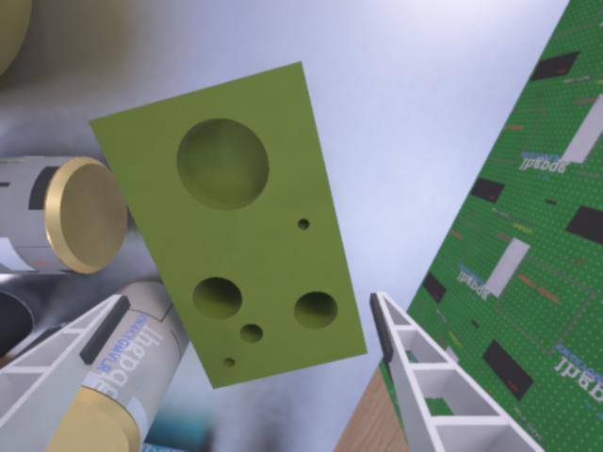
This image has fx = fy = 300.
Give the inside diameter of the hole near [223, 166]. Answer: ~4.9 cm.
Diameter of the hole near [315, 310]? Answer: ~2.8 cm.
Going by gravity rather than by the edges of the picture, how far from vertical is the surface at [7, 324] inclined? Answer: ~0°.
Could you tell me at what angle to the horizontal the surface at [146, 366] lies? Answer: ~90°.
